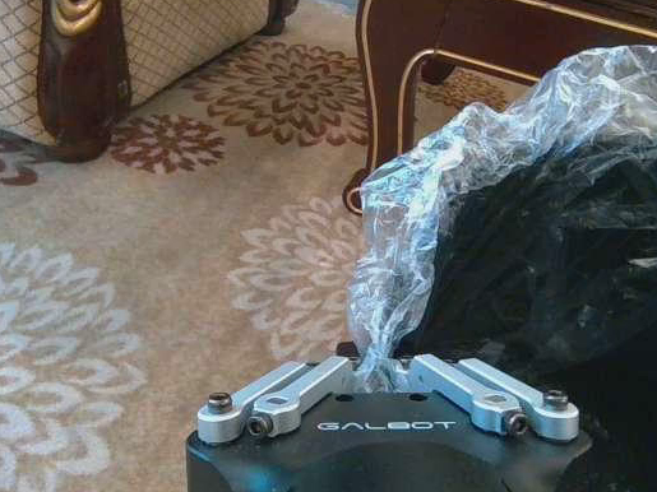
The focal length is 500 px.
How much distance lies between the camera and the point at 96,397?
599mm

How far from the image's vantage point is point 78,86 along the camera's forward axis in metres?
0.818

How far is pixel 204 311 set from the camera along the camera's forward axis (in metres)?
0.716

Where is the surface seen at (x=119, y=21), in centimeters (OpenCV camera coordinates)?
(-35.9, -38.7, 86.4)

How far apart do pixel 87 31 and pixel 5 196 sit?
0.297 m

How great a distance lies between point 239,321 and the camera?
71.2cm

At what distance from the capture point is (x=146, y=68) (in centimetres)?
99.2

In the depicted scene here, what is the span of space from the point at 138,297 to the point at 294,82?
79.9cm

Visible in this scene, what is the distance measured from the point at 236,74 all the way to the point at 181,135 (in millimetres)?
330

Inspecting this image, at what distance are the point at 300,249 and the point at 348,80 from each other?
707mm

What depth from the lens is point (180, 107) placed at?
1.127 metres

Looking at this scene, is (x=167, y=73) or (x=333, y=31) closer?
(x=167, y=73)

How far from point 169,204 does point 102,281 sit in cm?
19.7

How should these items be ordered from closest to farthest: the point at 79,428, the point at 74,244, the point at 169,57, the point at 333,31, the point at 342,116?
the point at 79,428
the point at 74,244
the point at 169,57
the point at 342,116
the point at 333,31

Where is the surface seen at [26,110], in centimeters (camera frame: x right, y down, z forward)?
(-47.4, -21.3, 79.6)

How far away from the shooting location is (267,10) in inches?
55.06

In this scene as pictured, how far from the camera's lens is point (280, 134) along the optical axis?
1107 mm

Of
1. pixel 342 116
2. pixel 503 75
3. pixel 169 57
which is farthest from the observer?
pixel 342 116

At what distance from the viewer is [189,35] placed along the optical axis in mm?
1089

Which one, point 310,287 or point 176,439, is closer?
point 176,439

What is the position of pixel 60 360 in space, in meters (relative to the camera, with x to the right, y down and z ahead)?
(-0.327, 0.140, 0.627)

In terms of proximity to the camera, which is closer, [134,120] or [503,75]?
[503,75]

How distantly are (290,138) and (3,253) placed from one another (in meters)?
0.587
